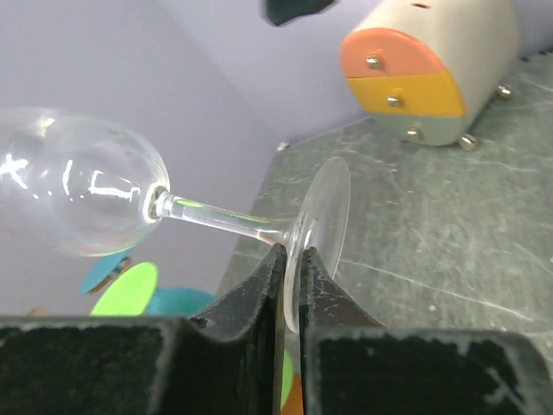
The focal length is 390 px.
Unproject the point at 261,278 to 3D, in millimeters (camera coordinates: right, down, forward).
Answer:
(-4, 20, 108)

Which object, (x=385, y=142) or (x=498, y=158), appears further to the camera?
(x=385, y=142)

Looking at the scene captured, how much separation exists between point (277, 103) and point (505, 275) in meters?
0.714

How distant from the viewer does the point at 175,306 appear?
0.414 metres

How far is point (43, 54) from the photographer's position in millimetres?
682

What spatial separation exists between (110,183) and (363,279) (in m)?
0.500

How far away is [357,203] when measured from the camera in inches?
28.50

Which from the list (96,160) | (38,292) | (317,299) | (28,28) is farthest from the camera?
(28,28)

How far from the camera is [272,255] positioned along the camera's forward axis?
0.427 feet

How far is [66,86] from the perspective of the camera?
700 mm

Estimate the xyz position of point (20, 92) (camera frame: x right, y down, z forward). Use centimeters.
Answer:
(-40.5, -18.4, 64.8)

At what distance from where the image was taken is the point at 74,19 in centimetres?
73.1

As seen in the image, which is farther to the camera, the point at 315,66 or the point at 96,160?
the point at 315,66

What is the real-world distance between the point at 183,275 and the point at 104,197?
2.178 feet

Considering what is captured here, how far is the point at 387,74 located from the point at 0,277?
64.6cm

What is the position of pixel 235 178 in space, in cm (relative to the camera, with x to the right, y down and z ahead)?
(-9.7, -7.1, 95.2)

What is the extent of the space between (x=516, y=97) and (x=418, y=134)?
0.180 m

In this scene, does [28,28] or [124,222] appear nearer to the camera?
[124,222]

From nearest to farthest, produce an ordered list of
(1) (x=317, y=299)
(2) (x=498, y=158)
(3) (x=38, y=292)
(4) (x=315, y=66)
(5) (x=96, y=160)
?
(1) (x=317, y=299), (5) (x=96, y=160), (2) (x=498, y=158), (3) (x=38, y=292), (4) (x=315, y=66)

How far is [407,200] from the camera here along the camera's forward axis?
2.111 ft

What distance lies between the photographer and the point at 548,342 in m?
0.383

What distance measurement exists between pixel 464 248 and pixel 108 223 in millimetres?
487

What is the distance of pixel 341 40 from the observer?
81.3cm
